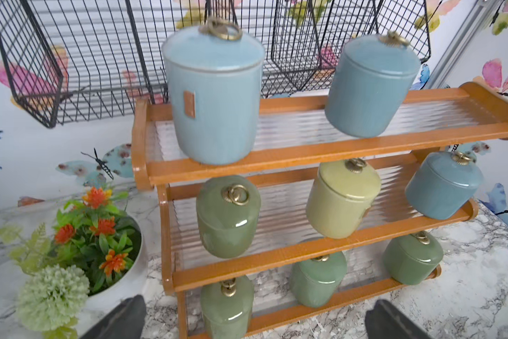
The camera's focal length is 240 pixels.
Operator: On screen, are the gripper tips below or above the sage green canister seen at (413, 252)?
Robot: Below.
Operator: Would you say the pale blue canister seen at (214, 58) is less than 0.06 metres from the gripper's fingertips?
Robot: No.
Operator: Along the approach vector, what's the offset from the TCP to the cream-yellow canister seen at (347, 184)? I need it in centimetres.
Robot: 18.5 centimetres.
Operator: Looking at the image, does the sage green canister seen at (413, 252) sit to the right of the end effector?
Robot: Yes.
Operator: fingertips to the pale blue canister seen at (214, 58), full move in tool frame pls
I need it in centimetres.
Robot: 2.7 centimetres to the left, 8.0 centimetres up, 11.7 centimetres forward.
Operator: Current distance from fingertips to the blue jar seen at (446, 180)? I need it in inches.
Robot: 14.3 inches.
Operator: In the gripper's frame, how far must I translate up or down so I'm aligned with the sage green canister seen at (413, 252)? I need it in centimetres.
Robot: 20.4 centimetres down.
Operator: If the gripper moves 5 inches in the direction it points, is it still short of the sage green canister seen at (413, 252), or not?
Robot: Yes.
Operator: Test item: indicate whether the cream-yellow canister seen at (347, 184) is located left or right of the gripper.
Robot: Right.
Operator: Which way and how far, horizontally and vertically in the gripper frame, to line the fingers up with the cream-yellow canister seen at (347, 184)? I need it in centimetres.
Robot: 11.3 centimetres to the right, 5.2 centimetres down.
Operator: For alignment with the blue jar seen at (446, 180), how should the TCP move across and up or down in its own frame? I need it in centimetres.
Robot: 27.1 centimetres to the right, 7.1 centimetres down.
